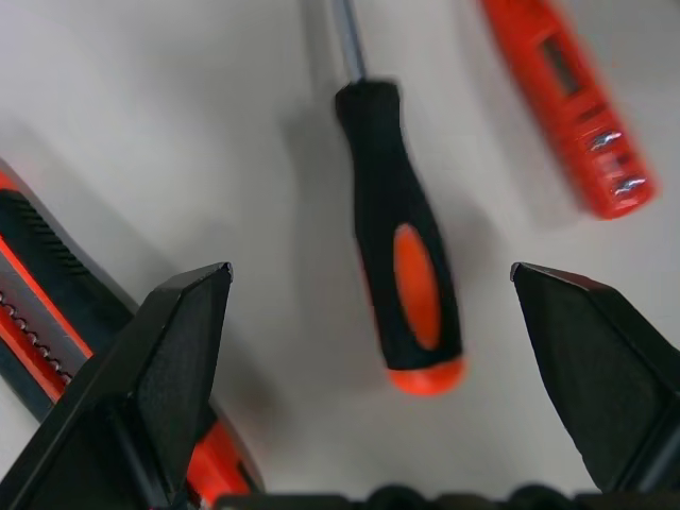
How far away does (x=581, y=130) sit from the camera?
11.5 centimetres

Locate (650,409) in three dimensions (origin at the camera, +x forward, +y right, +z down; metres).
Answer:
(0.060, 0.046, 0.022)

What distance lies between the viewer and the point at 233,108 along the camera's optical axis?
0.404 feet

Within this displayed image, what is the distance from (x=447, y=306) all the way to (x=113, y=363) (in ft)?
0.248

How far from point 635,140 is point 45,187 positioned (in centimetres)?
18.0

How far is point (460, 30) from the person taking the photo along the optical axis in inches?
4.90

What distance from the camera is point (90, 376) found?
61 millimetres

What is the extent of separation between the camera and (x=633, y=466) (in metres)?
0.064

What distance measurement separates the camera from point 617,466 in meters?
0.067

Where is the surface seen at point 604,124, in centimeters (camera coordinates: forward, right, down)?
(11.3, 7.3, -3.6)

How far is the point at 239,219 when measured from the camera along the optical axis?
0.407 feet

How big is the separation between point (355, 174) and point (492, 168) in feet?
0.144

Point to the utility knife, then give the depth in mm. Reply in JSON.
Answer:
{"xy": [41, 286], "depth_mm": 117}

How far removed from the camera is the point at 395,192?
109 mm

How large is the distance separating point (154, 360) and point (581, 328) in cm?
7.3
